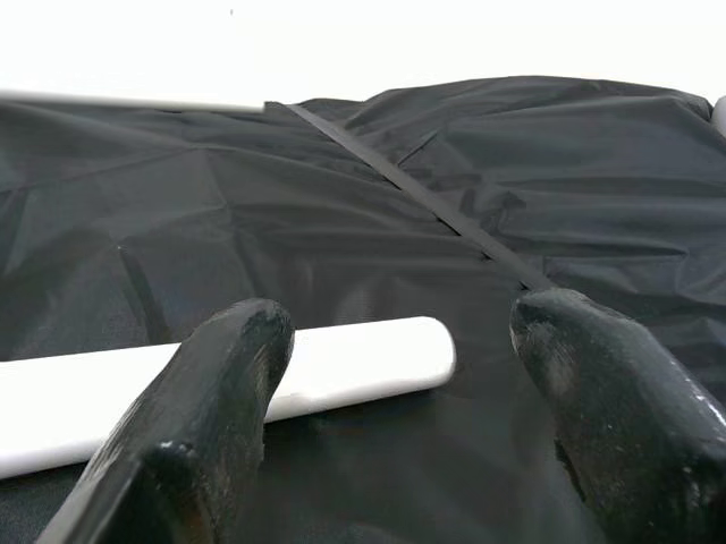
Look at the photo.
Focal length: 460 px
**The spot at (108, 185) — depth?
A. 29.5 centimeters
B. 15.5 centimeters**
A. 29.5 centimeters

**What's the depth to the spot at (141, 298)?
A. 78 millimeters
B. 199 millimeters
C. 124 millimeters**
B. 199 millimeters

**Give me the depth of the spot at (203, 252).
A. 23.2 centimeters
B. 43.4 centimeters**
A. 23.2 centimeters

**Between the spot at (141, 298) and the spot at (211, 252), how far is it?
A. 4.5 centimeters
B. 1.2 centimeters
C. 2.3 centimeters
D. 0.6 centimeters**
A. 4.5 centimeters

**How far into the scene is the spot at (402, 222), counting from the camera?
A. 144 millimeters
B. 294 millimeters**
B. 294 millimeters

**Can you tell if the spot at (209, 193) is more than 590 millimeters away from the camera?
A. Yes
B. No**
B. No

